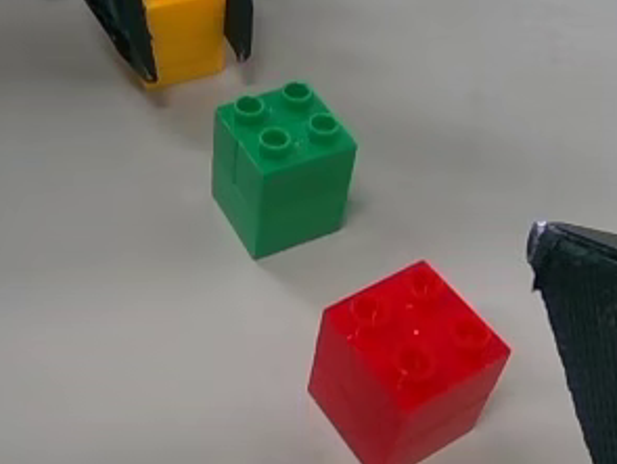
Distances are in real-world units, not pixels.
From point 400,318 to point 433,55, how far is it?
148mm

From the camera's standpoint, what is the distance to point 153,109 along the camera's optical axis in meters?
0.278

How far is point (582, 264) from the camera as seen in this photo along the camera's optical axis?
95mm

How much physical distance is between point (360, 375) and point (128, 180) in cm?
10.7

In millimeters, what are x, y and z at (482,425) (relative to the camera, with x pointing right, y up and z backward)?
(42, -47, -216)

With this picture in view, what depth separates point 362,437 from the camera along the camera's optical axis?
0.199m

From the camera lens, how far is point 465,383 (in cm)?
18.3

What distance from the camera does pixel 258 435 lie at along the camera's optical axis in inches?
8.14

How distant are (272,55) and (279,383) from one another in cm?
13.4

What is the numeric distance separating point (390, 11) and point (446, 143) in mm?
73

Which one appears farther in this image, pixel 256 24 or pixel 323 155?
pixel 256 24

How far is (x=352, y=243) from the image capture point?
25.0cm

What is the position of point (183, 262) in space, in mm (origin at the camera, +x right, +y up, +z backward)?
(-36, -9, -238)

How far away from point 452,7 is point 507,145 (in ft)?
0.253

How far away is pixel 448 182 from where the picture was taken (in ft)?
0.881

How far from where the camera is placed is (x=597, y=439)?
9.5cm

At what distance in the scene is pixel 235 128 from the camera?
22.4cm

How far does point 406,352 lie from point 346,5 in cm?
18.1

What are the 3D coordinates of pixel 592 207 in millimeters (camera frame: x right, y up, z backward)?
(85, 8, -267)

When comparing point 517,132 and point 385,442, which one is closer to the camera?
point 385,442
